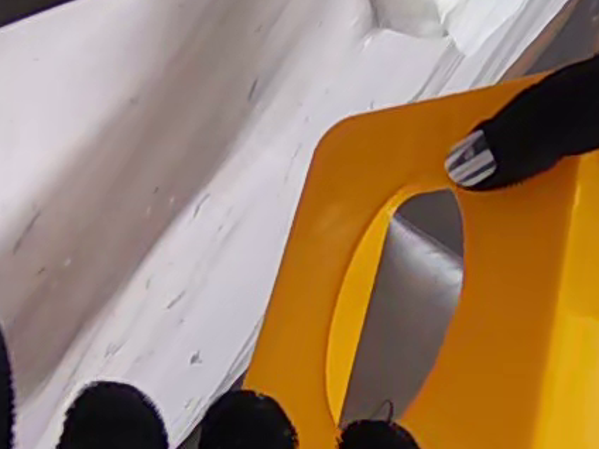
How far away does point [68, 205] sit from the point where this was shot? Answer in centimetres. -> roughly 28.9 cm
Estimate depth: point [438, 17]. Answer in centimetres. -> roughly 40.8 cm
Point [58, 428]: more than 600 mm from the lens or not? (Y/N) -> N
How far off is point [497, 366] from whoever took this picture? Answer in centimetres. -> roughly 21.4 cm
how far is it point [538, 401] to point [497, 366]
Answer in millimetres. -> roughly 16 mm
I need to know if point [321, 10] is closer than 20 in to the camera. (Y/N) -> Y
